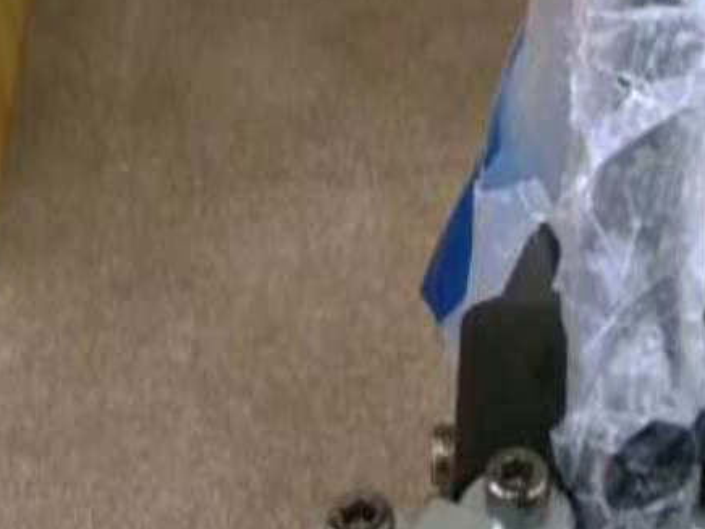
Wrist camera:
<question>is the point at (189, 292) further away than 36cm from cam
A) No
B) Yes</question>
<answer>B</answer>
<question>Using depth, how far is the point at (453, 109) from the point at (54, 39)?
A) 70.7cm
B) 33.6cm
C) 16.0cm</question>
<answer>B</answer>
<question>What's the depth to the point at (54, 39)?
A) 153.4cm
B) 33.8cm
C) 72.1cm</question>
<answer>C</answer>
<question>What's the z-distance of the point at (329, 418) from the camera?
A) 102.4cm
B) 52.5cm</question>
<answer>B</answer>
